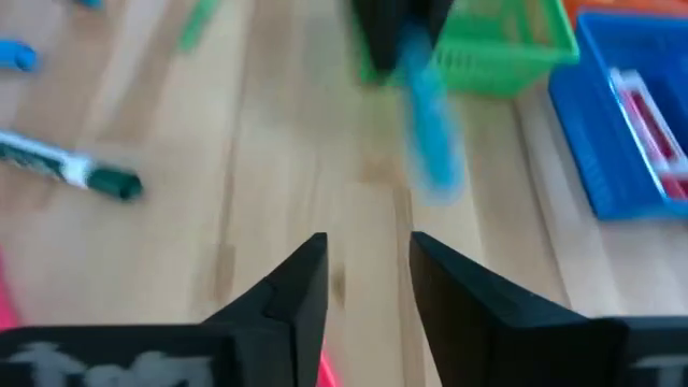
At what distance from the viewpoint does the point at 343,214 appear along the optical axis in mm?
222

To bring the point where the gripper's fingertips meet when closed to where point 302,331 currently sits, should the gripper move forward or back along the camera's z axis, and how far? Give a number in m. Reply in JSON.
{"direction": "back", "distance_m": 0.044}

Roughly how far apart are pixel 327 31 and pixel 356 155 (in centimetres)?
11.8

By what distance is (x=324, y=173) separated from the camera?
23.2 cm

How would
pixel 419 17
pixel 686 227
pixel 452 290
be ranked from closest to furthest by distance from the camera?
pixel 452 290 < pixel 419 17 < pixel 686 227

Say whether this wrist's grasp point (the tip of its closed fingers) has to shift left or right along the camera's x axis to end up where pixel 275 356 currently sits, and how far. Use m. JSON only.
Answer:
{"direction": "left", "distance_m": 0.020}

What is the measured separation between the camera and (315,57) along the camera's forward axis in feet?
0.897

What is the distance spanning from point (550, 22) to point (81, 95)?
1.095 feet

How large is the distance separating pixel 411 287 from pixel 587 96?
184 mm

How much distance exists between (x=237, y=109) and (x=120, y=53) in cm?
9.8

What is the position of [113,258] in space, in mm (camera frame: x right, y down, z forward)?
(-128, 38, 194)

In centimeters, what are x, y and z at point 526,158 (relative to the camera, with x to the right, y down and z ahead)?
(13.6, -2.3, 25.7)

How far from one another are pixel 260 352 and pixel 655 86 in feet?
1.245

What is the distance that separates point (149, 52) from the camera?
10.10 inches

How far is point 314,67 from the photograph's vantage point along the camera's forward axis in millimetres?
269

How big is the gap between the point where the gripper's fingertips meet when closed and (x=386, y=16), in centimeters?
8.2

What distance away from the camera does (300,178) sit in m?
0.229

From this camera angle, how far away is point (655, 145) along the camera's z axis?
0.256 metres

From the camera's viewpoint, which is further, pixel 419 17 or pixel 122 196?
pixel 122 196

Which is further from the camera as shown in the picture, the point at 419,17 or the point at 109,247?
the point at 109,247

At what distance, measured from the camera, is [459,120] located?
0.867 feet

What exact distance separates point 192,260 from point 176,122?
0.097m

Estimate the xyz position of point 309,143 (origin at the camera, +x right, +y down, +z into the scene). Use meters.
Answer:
(-0.023, -0.032, 0.240)

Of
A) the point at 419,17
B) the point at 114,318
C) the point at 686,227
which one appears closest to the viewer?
the point at 419,17

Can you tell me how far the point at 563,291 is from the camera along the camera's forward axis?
218mm

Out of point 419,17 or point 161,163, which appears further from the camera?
point 161,163

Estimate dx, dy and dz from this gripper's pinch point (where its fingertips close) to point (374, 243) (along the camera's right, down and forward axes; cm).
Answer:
(0.9, 1.4, 10.7)
